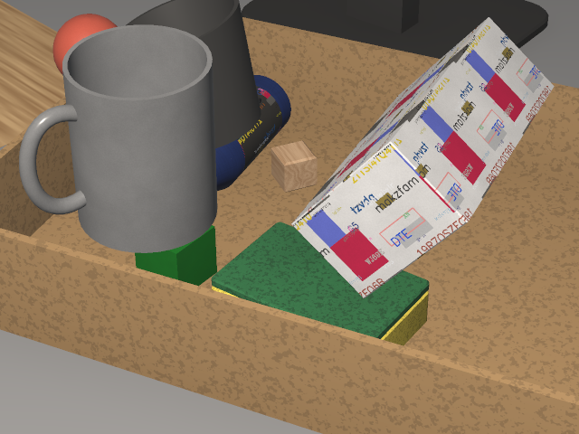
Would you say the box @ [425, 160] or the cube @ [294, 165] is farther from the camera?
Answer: the cube
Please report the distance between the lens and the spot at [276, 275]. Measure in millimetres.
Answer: roughly 827 millimeters
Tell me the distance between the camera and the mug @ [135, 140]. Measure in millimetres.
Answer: roughly 790 millimeters
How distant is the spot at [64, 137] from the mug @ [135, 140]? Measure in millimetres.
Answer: roughly 149 millimeters
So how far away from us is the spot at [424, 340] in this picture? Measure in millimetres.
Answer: roughly 825 millimeters
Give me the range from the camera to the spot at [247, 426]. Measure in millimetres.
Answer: roughly 771 millimeters
